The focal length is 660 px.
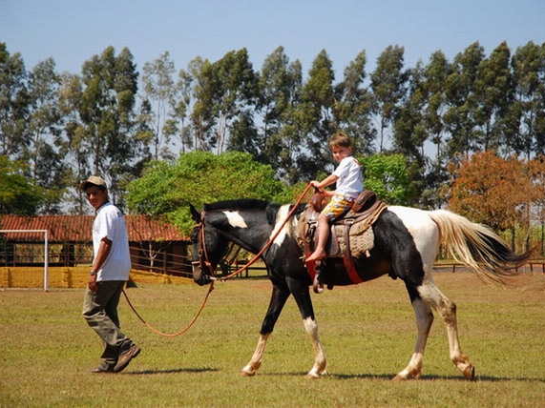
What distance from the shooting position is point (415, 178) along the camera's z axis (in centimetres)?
6924

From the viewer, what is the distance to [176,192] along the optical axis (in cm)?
4607

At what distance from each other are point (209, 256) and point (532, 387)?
433 centimetres

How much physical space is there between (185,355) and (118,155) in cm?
6138

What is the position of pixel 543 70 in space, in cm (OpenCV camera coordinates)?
(2792, -1381, 6743)

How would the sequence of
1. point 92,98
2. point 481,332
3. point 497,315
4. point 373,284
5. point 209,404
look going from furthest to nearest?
1. point 92,98
2. point 373,284
3. point 497,315
4. point 481,332
5. point 209,404

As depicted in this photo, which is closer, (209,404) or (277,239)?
(209,404)

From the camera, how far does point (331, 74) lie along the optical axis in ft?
230

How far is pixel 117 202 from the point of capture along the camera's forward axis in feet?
236

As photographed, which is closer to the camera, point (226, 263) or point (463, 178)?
point (226, 263)

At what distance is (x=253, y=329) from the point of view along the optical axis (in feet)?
44.7

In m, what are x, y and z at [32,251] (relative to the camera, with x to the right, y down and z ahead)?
(-16.94, 3.34, 46.80)

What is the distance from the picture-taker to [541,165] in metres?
34.5

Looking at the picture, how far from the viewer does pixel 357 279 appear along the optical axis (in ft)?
27.6

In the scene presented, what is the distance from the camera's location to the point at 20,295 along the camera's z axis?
24522 millimetres

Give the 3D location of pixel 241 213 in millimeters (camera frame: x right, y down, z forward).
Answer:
(-418, 124, 9022)

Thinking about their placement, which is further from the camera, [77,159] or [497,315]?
[77,159]

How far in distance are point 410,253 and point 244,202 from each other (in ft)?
8.07

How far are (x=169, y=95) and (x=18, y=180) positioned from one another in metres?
27.1

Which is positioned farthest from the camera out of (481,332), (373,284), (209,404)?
(373,284)

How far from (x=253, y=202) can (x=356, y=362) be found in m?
2.67

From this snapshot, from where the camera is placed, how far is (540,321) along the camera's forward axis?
1462 cm

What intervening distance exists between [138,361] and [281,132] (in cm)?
6209
